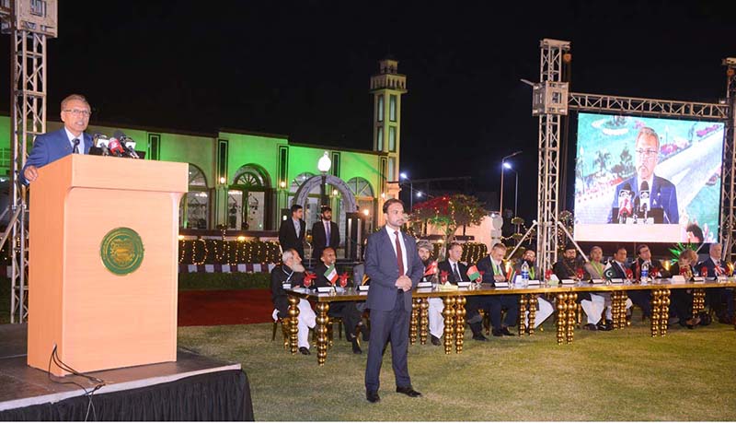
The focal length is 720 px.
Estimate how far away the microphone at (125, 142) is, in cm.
308.0
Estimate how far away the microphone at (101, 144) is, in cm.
301.8
